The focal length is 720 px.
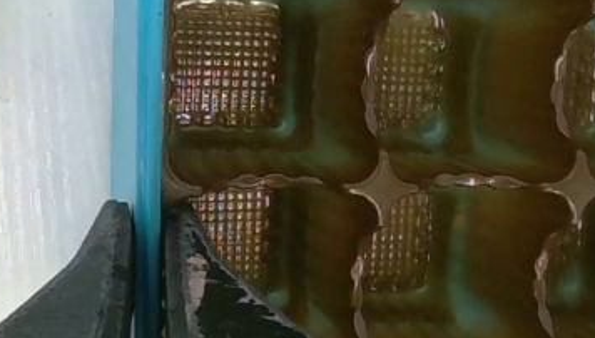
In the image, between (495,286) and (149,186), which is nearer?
(149,186)

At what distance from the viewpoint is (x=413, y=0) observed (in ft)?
0.573

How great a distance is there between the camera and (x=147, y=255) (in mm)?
123

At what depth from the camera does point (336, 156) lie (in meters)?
0.157

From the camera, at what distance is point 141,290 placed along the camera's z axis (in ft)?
0.398

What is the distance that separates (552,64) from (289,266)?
0.072m

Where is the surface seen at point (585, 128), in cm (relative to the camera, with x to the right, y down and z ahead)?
(6.6, -1.0, 18.6)

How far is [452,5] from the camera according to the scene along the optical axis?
0.567 feet

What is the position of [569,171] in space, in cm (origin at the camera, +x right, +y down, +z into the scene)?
(5.7, 0.0, 16.8)

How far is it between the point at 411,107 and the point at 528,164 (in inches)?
1.09

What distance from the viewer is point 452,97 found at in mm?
177

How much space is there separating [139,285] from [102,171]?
61mm

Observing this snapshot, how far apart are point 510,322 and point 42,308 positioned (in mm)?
120

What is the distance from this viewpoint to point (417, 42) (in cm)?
17.4

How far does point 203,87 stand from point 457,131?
60mm

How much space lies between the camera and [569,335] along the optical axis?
0.601 ft

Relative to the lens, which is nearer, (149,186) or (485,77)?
(149,186)

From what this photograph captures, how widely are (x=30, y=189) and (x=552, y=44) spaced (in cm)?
12.4

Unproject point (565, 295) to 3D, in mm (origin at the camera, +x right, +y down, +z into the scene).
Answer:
(62, 30, 188)

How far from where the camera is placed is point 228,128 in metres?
0.161
